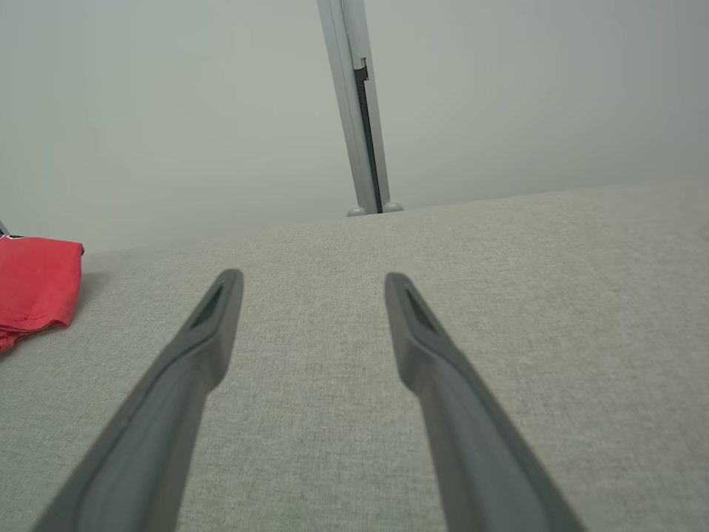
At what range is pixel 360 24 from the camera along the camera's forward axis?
1.764ft

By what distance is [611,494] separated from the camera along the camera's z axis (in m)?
0.156

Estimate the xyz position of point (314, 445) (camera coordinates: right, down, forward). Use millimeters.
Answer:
(-22, 96, 190)

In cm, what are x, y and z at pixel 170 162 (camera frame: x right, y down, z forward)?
(-37.4, -21.3, 69.6)

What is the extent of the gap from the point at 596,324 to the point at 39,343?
45.1cm

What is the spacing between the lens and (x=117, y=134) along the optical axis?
0.674m

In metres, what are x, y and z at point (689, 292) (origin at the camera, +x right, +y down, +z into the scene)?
(0.211, 0.017, 0.240)

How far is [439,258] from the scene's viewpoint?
31.3 centimetres

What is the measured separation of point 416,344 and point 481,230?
28.5 cm

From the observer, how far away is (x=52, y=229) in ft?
2.751

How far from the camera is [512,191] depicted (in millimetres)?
659

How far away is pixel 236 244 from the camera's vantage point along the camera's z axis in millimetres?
413

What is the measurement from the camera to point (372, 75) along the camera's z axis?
576 millimetres

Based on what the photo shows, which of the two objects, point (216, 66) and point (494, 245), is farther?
point (216, 66)

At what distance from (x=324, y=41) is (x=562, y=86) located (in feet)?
1.204

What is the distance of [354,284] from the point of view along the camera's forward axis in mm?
299

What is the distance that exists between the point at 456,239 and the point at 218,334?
28.6 cm

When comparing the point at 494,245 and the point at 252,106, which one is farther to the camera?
the point at 252,106

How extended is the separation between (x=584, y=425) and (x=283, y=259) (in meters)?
0.266

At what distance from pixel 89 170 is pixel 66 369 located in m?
0.650

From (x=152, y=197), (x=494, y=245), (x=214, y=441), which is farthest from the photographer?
(x=152, y=197)

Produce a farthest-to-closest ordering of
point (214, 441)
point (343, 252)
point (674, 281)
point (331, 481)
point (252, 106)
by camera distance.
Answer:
1. point (252, 106)
2. point (343, 252)
3. point (674, 281)
4. point (214, 441)
5. point (331, 481)

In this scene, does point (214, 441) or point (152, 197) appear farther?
point (152, 197)
